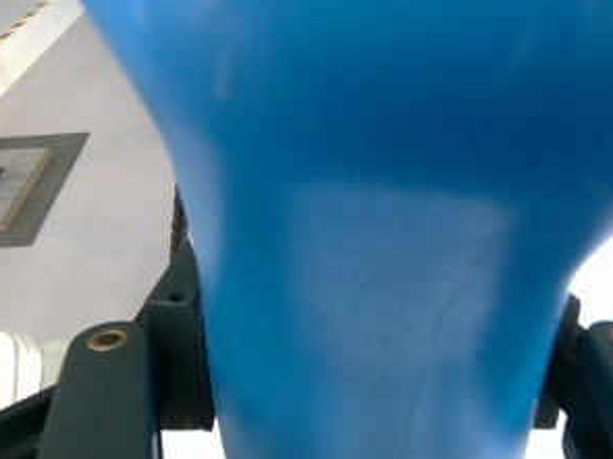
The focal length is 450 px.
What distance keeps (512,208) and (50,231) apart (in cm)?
151.2

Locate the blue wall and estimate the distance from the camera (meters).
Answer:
[381, 241], 0.050 meters

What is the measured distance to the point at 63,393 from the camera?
0.060 m

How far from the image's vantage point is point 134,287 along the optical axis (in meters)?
1.172

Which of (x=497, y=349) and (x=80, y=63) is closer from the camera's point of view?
(x=497, y=349)

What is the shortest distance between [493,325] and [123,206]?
4.851 ft

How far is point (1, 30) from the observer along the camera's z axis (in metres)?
2.404

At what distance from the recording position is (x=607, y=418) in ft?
0.202

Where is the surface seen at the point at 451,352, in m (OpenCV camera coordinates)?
(0.019, 0.016, 0.059)

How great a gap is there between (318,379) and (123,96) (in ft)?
6.922

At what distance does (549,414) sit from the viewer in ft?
0.269

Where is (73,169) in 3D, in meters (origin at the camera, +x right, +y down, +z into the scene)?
(-0.813, -0.210, 1.555)

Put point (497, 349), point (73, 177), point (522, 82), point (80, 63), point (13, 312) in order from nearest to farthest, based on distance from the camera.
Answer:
1. point (522, 82)
2. point (497, 349)
3. point (13, 312)
4. point (73, 177)
5. point (80, 63)

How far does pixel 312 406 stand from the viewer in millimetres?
65

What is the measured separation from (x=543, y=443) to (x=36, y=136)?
196.0 centimetres

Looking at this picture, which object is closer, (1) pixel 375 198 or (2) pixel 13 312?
(1) pixel 375 198

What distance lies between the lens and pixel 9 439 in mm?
65

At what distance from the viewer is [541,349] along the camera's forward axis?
2.58 inches
